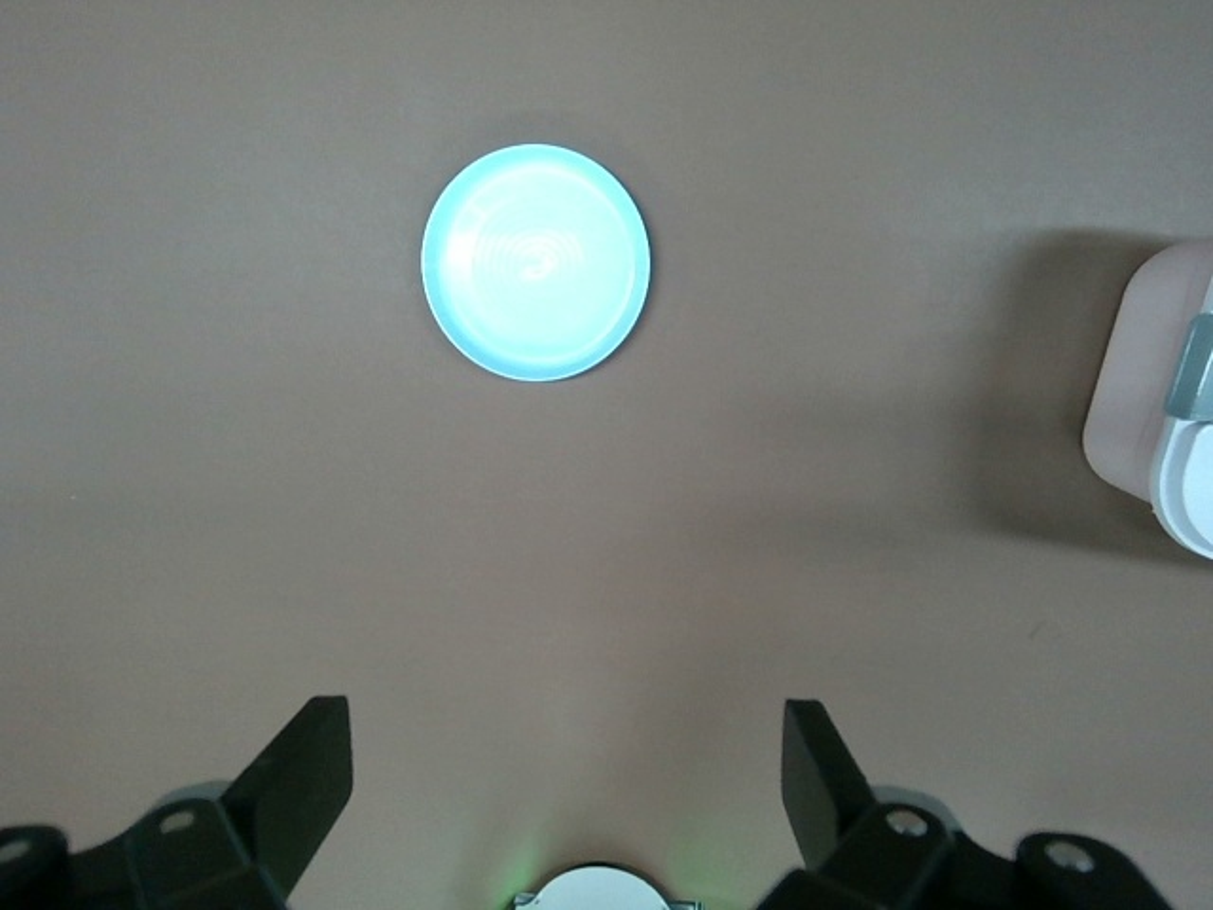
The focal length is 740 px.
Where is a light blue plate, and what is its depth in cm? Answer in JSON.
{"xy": [537, 241], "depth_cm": 59.4}
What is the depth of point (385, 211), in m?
0.604
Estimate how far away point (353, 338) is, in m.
0.627
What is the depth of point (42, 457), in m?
0.665
